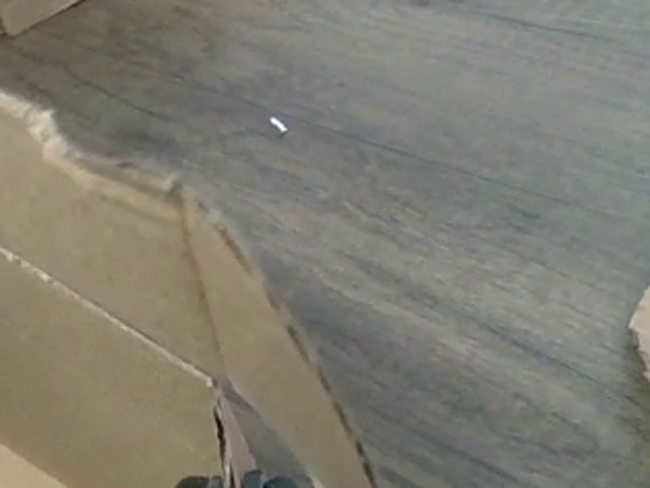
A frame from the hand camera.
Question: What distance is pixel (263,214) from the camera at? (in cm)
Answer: 33.4

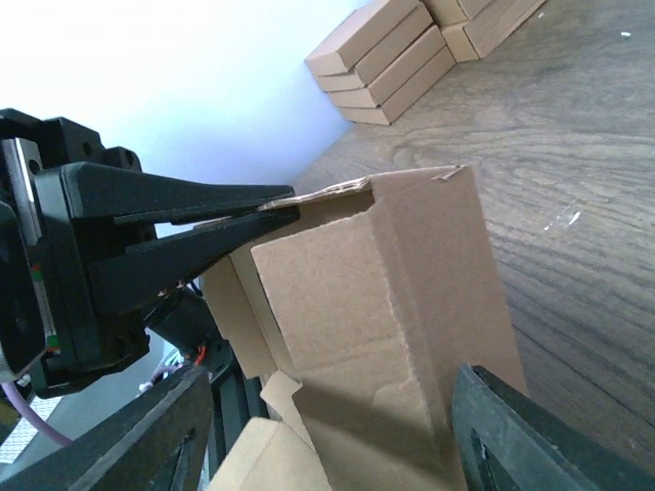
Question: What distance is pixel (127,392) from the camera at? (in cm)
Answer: 54.5

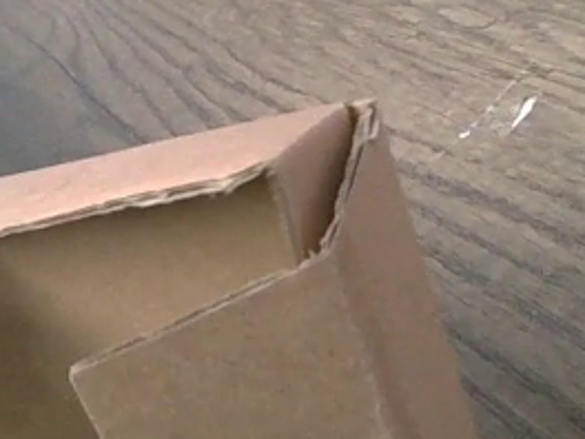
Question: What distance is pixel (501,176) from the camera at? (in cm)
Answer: 25.0

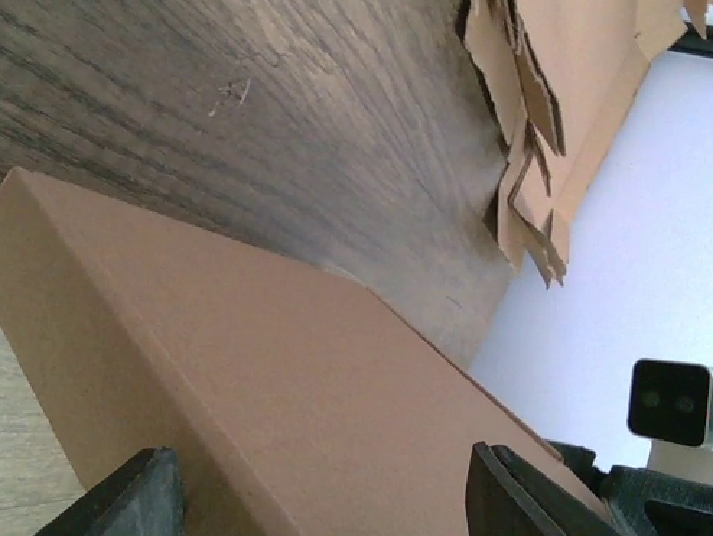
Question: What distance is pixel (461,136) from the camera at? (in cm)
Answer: 42.9

